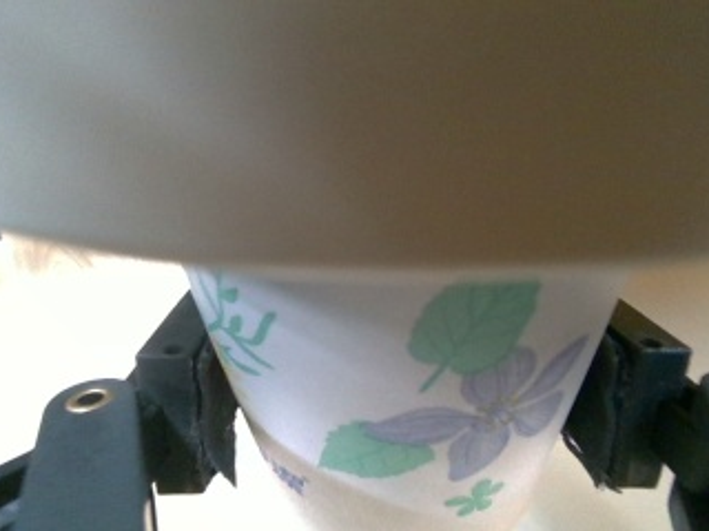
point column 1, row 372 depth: 9.5 in
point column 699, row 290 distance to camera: 11.3 in
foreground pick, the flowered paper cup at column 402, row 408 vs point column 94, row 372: The flowered paper cup at column 402, row 408
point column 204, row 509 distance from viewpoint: 7.1 in
